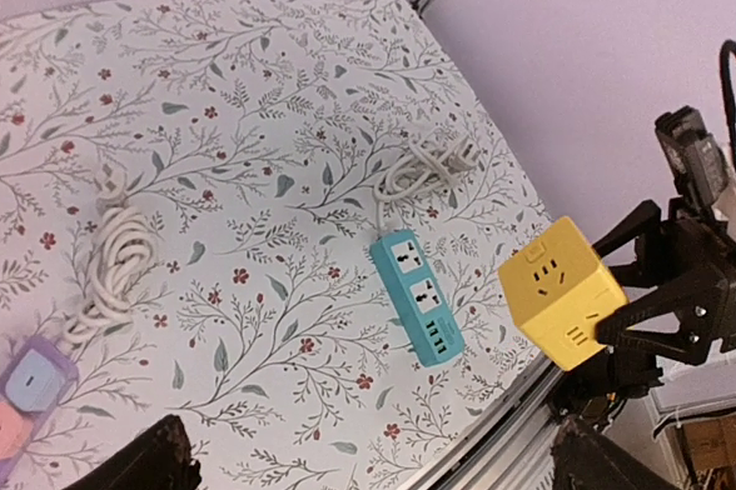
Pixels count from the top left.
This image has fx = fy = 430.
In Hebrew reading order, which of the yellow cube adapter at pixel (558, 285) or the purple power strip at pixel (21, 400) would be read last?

the purple power strip

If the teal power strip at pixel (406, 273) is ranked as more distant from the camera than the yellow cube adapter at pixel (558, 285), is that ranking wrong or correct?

correct

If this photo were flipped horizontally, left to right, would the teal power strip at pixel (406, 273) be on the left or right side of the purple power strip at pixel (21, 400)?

left

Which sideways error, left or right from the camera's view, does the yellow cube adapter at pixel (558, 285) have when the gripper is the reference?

right

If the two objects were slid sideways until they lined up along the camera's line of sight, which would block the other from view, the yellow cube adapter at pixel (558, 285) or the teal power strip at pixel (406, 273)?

the yellow cube adapter

